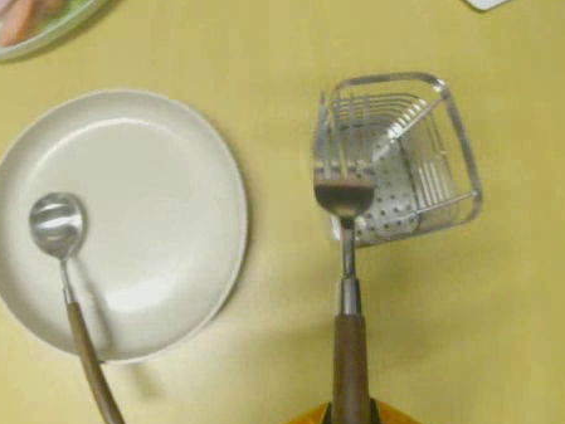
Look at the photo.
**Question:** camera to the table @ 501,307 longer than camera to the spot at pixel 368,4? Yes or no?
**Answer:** no

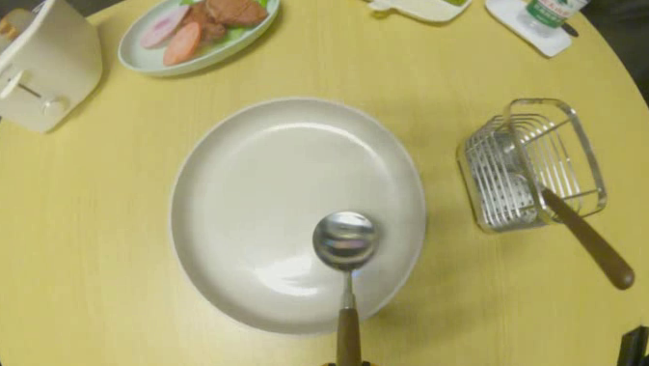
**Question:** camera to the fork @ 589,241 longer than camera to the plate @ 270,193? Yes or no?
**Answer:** no

